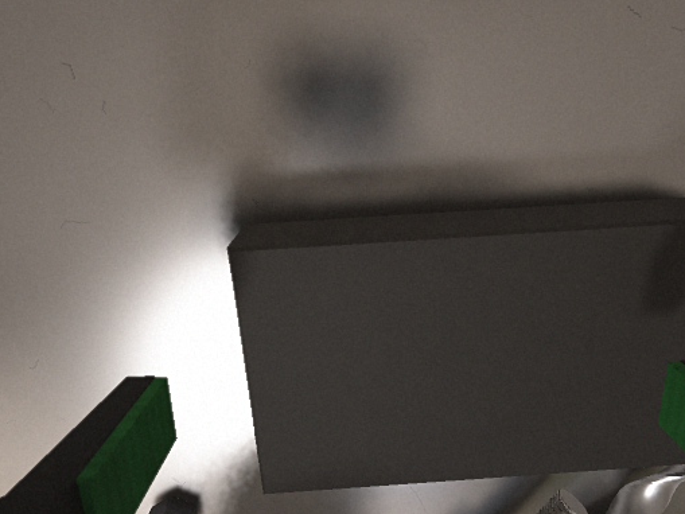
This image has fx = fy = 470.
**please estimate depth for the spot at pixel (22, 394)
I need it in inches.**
Maybe 5.1 in.

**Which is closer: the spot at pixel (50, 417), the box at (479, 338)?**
The box at (479, 338) is closest.

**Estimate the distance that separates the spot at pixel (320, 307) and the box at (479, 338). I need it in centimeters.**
roughly 3.5 cm

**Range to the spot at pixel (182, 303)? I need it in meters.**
Maybe 0.121 m.

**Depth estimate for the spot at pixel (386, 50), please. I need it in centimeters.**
Estimated at 10.2 cm.

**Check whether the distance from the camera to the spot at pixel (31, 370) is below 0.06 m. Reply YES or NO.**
NO

